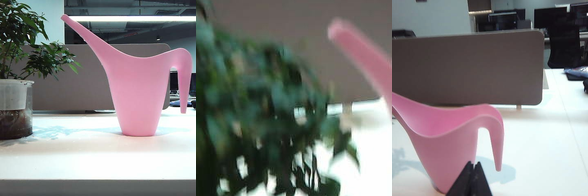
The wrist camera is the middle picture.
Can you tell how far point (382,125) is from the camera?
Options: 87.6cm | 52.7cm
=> 87.6cm
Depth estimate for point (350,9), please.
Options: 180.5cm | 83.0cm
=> 83.0cm
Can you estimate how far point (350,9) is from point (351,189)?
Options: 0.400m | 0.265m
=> 0.400m
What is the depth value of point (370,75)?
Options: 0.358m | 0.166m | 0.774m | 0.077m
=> 0.358m
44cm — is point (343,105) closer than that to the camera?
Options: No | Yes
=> No
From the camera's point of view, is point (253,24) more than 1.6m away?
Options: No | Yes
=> No
